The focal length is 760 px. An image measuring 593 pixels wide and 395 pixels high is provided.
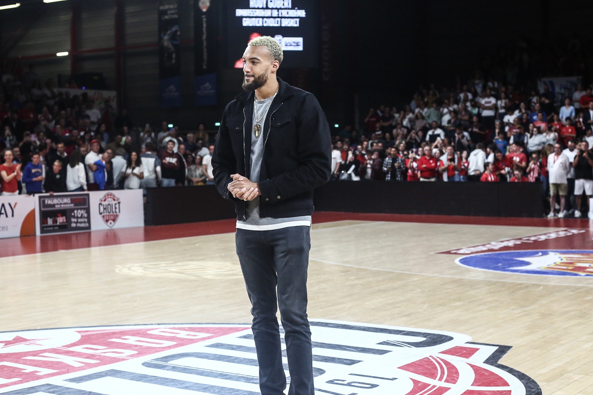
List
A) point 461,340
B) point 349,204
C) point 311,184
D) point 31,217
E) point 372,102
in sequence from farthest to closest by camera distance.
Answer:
point 372,102, point 349,204, point 31,217, point 461,340, point 311,184

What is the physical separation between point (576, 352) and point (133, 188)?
14071mm

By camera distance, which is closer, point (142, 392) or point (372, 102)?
point (142, 392)

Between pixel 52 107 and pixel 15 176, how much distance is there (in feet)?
28.1

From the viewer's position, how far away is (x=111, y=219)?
58.2ft

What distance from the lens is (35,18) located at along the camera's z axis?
31140 mm

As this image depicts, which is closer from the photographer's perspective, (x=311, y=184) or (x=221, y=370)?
(x=311, y=184)

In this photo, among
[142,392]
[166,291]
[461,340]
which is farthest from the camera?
[166,291]

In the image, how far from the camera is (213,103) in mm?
25859

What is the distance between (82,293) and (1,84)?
17035 mm

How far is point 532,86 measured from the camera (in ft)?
84.4

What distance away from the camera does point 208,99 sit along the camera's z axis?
26.0 meters

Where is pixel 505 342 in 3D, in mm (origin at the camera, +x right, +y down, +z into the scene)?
(1686, 1170, 6135)

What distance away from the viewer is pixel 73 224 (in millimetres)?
16958

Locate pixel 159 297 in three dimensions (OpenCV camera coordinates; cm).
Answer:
(-154, 112, 858)

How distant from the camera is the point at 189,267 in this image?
11001 mm

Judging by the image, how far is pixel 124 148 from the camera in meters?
20.5

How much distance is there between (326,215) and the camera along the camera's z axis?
840 inches

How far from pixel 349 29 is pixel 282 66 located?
19.8ft

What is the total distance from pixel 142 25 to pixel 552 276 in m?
22.2

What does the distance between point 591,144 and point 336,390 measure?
651 inches

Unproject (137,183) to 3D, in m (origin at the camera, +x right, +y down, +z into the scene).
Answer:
(-3.86, -0.34, 18.46)

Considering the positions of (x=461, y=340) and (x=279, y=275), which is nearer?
(x=279, y=275)
